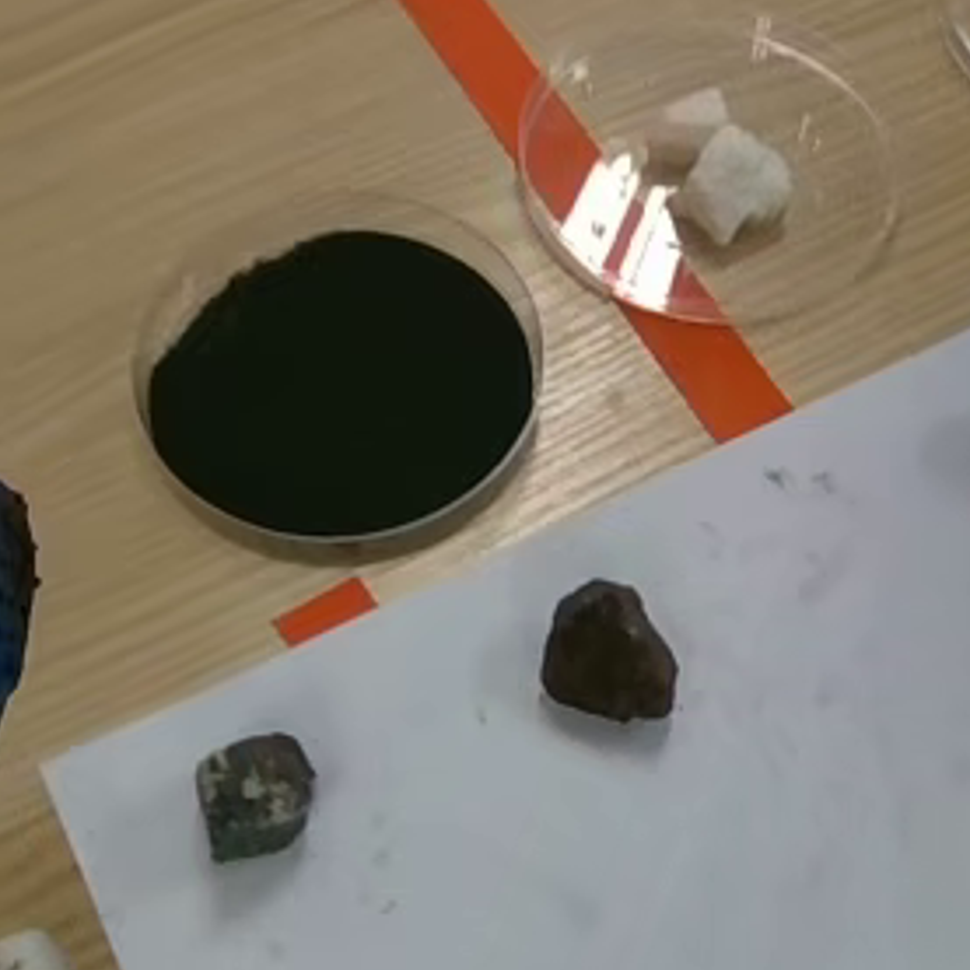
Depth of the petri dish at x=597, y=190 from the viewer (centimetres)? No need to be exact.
33 centimetres
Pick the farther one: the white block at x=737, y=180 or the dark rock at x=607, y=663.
The white block
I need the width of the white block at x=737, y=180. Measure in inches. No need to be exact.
1 inch
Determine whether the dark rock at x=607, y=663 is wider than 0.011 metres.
Yes
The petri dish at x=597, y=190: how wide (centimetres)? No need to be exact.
9 centimetres
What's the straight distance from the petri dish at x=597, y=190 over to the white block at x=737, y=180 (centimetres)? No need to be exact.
3 centimetres
